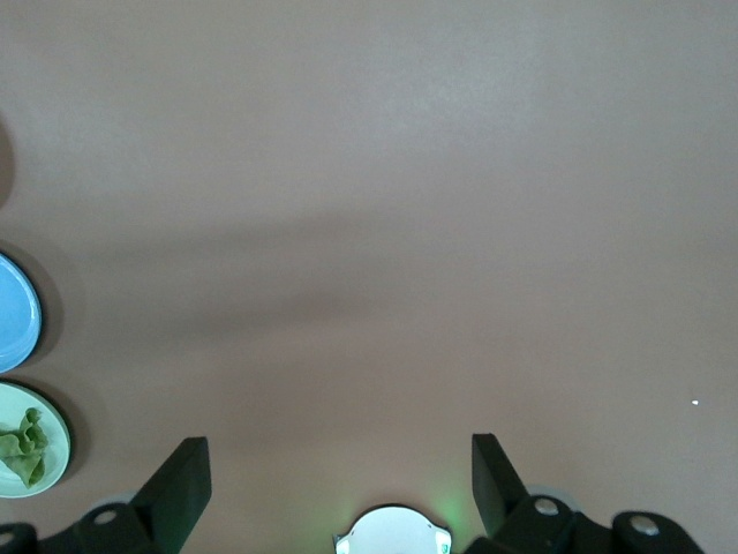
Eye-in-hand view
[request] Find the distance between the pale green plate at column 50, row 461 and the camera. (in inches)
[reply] about 26.4 in
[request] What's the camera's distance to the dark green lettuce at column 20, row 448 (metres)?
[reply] about 0.653 m
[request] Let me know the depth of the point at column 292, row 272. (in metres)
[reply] about 0.603 m
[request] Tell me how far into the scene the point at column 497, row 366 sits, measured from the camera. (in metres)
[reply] about 0.638 m
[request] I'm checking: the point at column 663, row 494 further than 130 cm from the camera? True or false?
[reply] false
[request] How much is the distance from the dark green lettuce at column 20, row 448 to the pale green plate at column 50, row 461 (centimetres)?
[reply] about 4.4 cm
